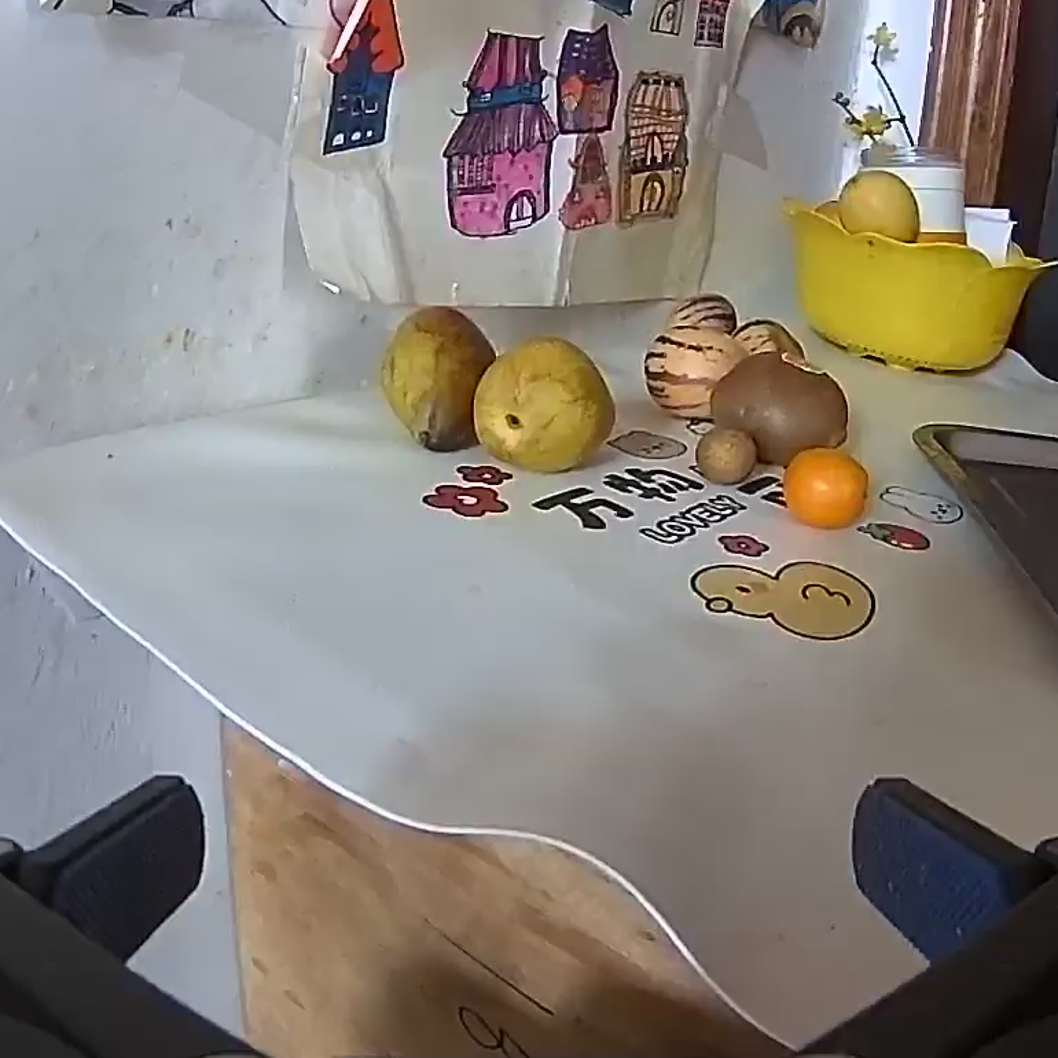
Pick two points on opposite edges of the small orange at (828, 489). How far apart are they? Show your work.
Real size: about 3.5 cm
Opposite edges: (783, 489), (869, 489)
Size in the image = 869 - 783 = 86 px
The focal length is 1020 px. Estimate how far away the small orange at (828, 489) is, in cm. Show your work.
Distance from the camera = focal length * real size / size in the image = 1020 * 3.5 / 86 = 41.5 cm
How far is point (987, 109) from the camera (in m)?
0.732
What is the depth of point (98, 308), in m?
0.379
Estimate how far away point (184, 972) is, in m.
0.561
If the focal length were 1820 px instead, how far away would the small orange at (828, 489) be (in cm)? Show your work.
Distance from the camera = focal length * real size / size in the image = 1820 * 3.5 / 86 = 74.1 cm
